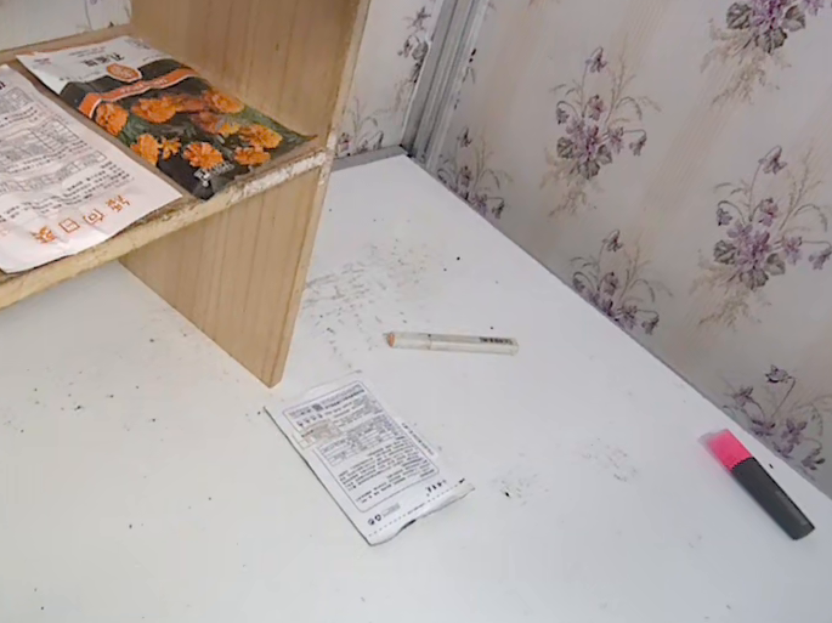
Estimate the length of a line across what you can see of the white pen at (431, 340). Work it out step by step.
Physical size ≈ 13.3 cm
Endpoints: (385, 338), (517, 346)
Size in pixels = √((517 - 385)² + (346 - 338)²) = 132 px
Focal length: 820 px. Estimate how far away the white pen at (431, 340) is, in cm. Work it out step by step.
Distance from the camera = focal length × physical size / size in pixels = 820 × 13.3 / 132 = 82.6 cm
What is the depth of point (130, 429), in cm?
62.9
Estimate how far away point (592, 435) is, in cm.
73.1
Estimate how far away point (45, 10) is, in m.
0.699
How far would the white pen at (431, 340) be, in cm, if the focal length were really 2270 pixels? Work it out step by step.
Distance from the camera = focal length × physical size / size in pixels = 2270 × 13.3 / 132 = 228.7 cm
